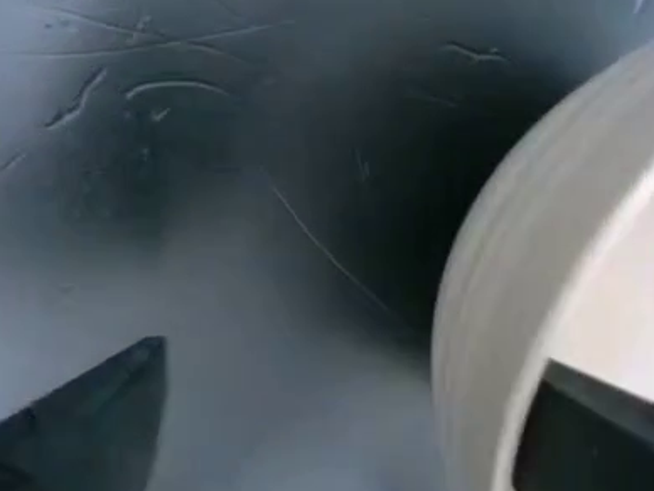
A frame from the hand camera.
The scratched black table at (68, 129) appears at a camera distance of 12.1 cm.
Of point (577, 113) and point (442, 49), nearest the camera position is point (577, 113).
In this image, the depth of point (305, 51) is roughly 13.6 cm.
In camera coordinates, point (519, 274) has a depth of 9.1 cm.
